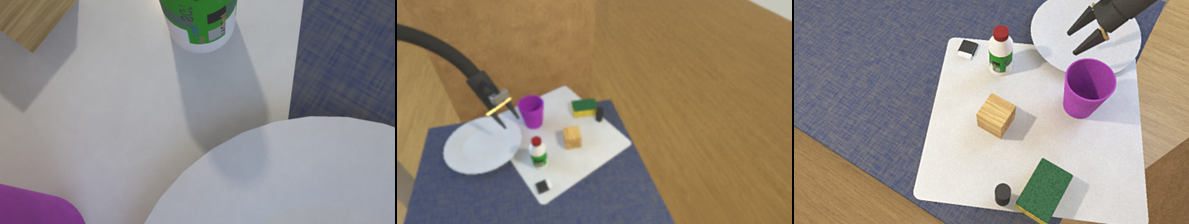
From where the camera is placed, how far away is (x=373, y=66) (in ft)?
0.71

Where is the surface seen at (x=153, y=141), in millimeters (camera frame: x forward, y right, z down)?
(214, -29, 20)

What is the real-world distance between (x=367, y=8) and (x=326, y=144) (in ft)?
0.35

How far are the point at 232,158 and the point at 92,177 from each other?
0.09m

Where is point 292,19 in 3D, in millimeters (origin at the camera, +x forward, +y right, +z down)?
(227, 67, -66)

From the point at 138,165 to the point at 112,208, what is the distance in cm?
3.2

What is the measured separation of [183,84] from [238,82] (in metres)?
0.04

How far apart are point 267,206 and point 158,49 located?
130 mm

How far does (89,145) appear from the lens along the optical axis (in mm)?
217

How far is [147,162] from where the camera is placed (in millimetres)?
211

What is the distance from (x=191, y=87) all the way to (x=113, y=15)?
8.3 cm

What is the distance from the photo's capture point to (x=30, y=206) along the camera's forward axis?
14.5 centimetres

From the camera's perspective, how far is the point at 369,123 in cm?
19.1

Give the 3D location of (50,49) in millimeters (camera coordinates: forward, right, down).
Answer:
(235, -109, -46)

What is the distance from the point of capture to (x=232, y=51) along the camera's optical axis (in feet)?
0.74

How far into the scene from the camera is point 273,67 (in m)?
0.22

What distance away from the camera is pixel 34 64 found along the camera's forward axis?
233mm

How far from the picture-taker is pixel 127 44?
0.759 feet
